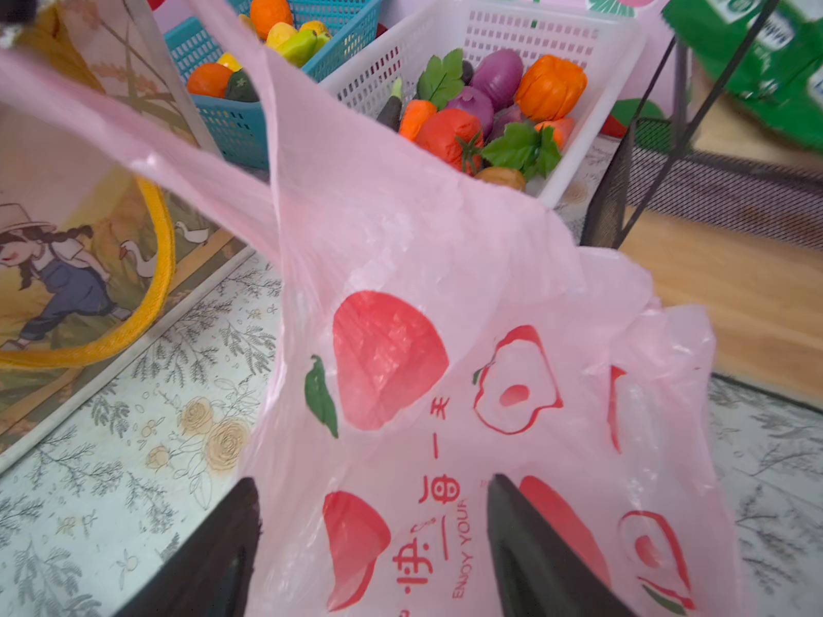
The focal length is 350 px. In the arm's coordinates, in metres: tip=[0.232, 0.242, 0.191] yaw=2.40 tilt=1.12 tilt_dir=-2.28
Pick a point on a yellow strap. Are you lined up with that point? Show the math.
Yellow strap: pixel (129, 328)
Spot straight below the gripper: (388, 547)
Gap right in the picture ≈ -0.191 m
Gap up in the picture ≈ 0.129 m
Picture right, in the arm's axes = (cos(yaw), sin(yaw)) = (cos(2.40), sin(2.40)) = (-0.737, 0.675)
Picture up, in the arm's axes = (-sin(yaw), cos(yaw)) = (-0.675, -0.737)
Move = gap right × picture right + gap up × picture up = -0.191 × (-0.737, 0.675) + 0.129 × (-0.675, -0.737) = (0.054, -0.224) m
New position = tip + move = (0.232, 0.242) + (0.054, -0.224) = (0.286, 0.018) m
Distance to move = √(0.054² + (-0.224)²) = 0.230 m
Lined up (within 0.02 m)? 0.230 ≥ 0.02, so no
